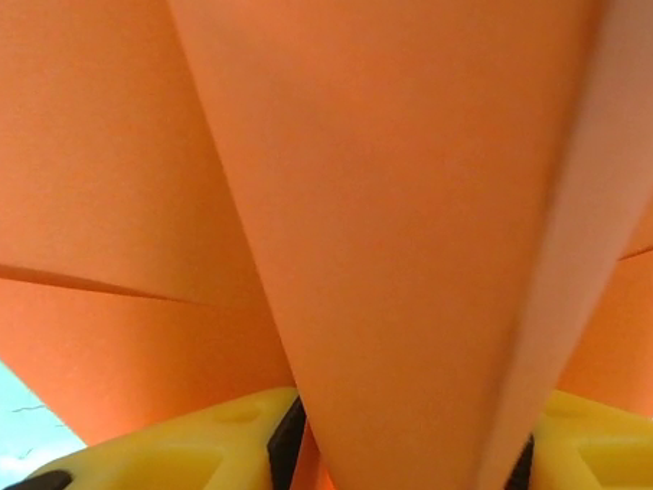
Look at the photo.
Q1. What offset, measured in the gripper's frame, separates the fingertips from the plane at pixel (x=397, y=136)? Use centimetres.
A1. 0.1 left, 5.4 up, 1.7 back

